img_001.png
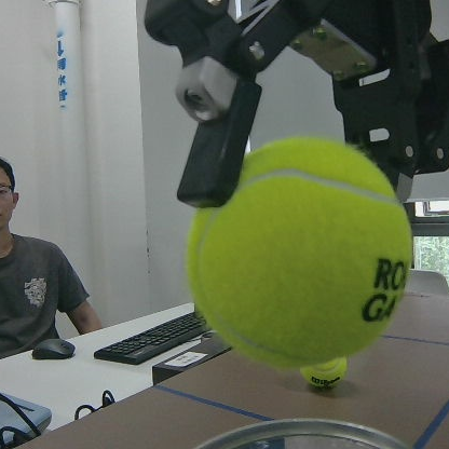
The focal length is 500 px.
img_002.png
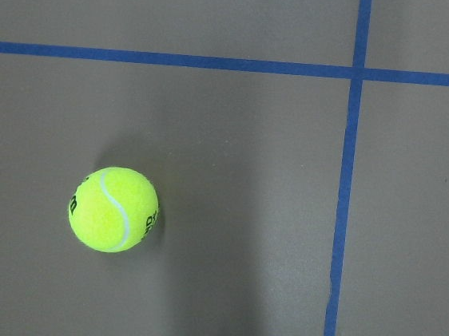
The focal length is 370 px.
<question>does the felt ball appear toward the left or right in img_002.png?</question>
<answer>Left</answer>
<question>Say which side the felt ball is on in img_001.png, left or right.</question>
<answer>Right</answer>
